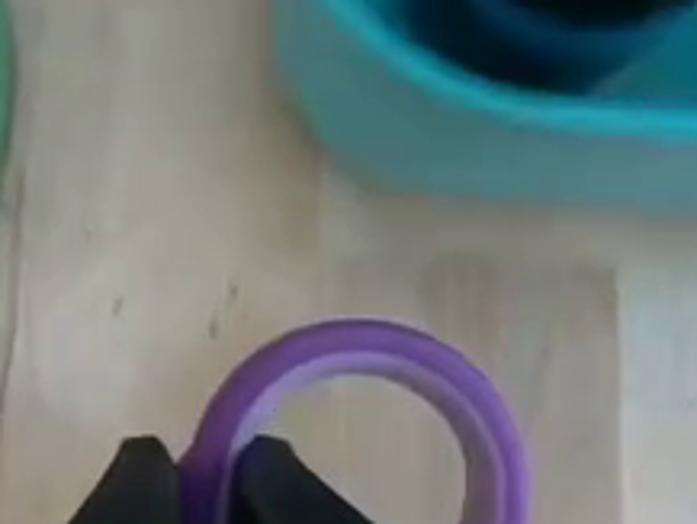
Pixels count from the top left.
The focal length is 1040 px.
<question>Estimate the distance that separates pixel (40, 496) and the purple-handled scissors at (364, 445). [mm] Digits only.</question>
<answer>47</answer>
<question>Compared with pixel (496, 300), is pixel (608, 46) closer to the camera?</question>
<answer>yes</answer>
<question>Between pixel (666, 8) and the purple-handled scissors at (364, 445), which is further from where the shot was taken?</question>
<answer>purple-handled scissors at (364, 445)</answer>
